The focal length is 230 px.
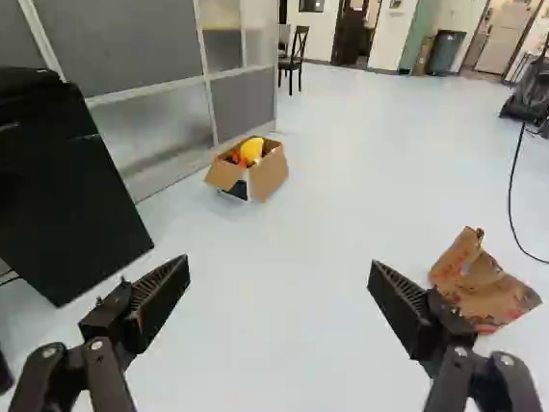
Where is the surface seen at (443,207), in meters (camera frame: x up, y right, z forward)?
(-0.010, 1.202, 1.616)

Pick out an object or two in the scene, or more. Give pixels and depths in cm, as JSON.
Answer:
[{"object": "cardboard box", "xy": [250, 175], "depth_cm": 146.5}, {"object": "bag", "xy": [483, 286], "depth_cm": 85.6}, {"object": "grey partition", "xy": [141, 30], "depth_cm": 122.7}]

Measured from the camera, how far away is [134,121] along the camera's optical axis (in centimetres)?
138.8

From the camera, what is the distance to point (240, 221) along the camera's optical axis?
1466 millimetres

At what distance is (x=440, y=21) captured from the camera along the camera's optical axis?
5215mm

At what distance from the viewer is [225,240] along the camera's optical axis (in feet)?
4.404

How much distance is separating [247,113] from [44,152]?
5.610 feet

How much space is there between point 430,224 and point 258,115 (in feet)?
5.813

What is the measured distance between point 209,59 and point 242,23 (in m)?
0.403

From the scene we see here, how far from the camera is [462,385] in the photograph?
0.282 ft

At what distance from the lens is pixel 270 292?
108.7cm

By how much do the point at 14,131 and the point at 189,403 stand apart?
0.959 meters

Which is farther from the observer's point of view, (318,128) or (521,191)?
(318,128)

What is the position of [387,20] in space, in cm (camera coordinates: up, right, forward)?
(422.8, 257.1, 523.7)

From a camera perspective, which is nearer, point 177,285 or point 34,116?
point 177,285

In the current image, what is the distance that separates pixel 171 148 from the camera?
65.90 inches

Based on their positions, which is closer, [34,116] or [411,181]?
[34,116]

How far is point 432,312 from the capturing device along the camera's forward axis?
4.72 inches
